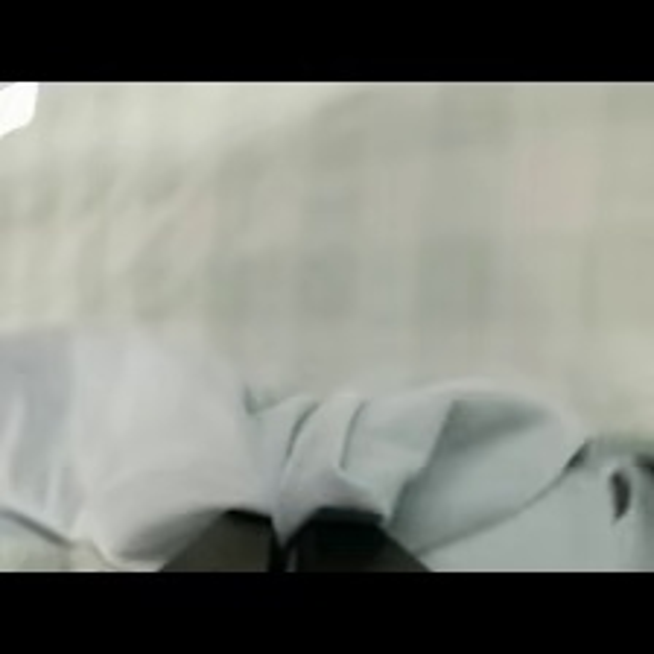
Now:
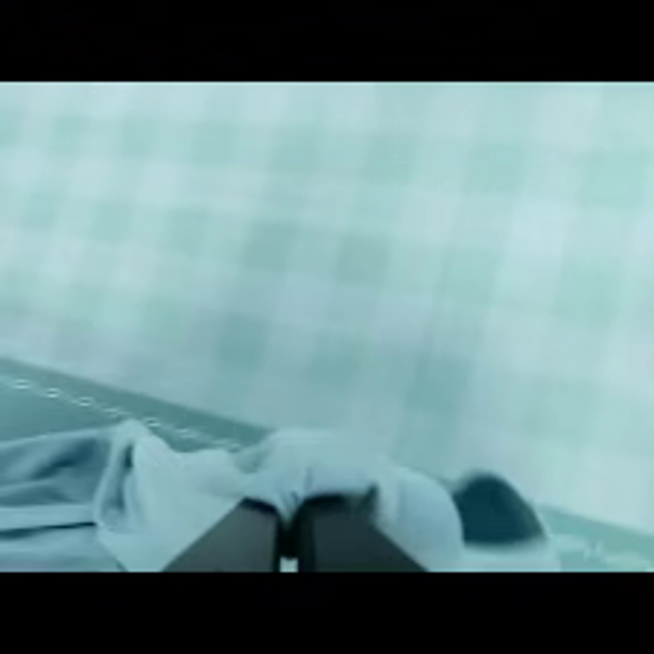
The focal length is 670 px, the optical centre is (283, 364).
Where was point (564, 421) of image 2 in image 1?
out of view
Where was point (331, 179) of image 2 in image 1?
out of view
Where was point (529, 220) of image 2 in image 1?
out of view
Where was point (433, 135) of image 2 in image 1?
out of view
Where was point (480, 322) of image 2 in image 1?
out of view
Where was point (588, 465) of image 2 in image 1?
out of view
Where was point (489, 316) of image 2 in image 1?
out of view
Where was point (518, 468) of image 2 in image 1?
out of view
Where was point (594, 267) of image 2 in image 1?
out of view
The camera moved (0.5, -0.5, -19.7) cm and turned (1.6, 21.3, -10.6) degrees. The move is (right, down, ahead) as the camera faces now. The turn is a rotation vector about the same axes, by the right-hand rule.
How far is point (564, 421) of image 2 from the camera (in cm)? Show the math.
Same point in image 1: out of view, so can't triangulate
Depth by eye: about 42.4 cm
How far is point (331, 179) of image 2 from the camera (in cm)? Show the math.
Same point in image 1: out of view, so can't triangulate
Depth by eye: about 52.0 cm
